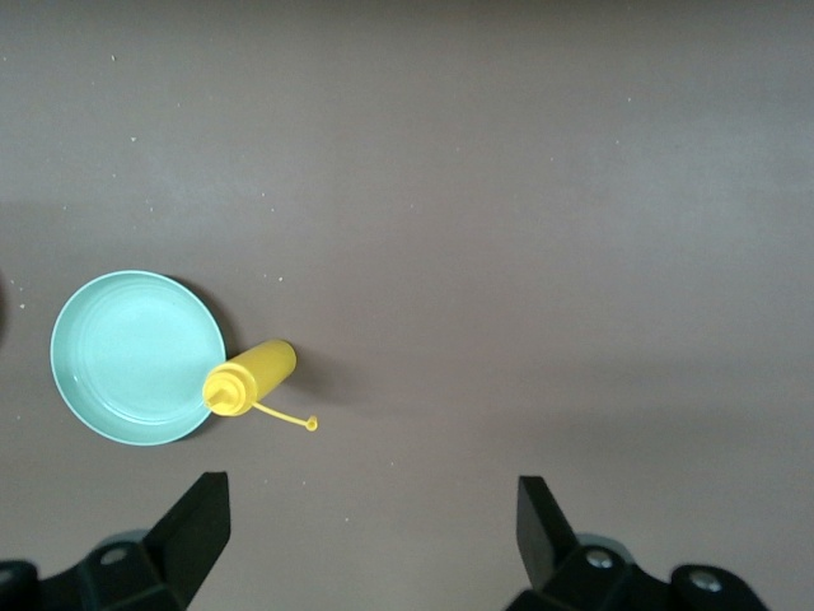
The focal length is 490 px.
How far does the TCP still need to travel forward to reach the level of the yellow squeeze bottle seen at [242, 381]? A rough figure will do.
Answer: I'd say 10 inches.
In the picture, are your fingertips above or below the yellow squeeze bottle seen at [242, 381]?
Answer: In the picture, the fingertips are below the yellow squeeze bottle seen at [242, 381].
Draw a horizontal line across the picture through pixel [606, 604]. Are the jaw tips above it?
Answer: Yes.
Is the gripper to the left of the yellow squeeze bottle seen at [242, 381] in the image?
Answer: No.
